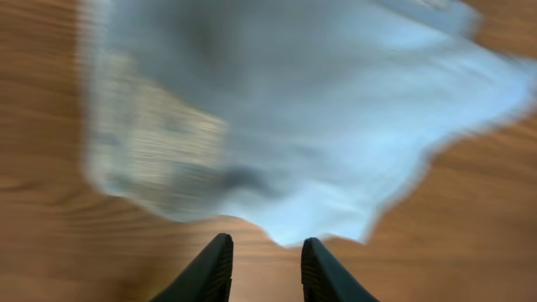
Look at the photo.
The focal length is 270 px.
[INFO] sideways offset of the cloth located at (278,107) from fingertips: right by 0.3 inches
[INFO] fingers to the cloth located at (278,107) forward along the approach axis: 5.0 inches
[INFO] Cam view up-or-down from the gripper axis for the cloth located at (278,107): up
